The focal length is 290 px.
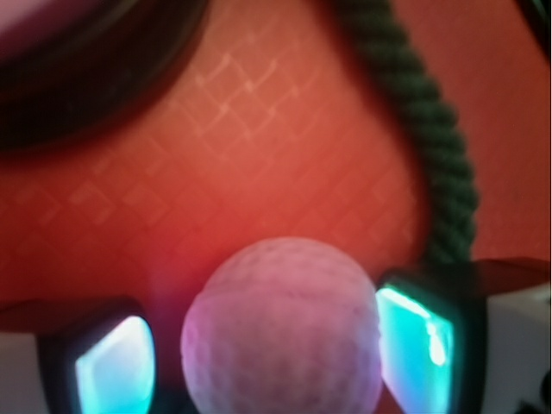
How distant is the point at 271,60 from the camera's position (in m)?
0.073

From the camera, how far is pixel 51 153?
61 mm

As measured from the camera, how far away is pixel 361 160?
81mm

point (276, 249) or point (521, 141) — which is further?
point (521, 141)

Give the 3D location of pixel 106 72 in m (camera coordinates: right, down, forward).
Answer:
(-0.034, -0.030, 0.059)

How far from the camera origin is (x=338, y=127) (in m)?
0.079

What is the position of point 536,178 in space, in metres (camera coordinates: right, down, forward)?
(0.109, -0.013, 0.103)

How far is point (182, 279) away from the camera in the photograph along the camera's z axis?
7.0 centimetres

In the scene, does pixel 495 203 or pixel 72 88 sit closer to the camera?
pixel 72 88

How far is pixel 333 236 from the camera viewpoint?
0.263 feet

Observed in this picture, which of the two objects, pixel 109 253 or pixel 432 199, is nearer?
pixel 109 253

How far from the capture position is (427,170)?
86 millimetres

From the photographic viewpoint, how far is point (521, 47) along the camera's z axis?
98 mm

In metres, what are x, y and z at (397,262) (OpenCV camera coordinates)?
(0.042, 0.016, 0.086)

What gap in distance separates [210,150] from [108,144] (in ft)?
0.077

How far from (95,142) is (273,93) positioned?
4.5cm

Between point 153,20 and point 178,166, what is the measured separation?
33mm

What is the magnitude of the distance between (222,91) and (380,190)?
0.052 m

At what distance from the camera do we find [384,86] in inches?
3.11

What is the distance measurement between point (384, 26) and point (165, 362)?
104mm
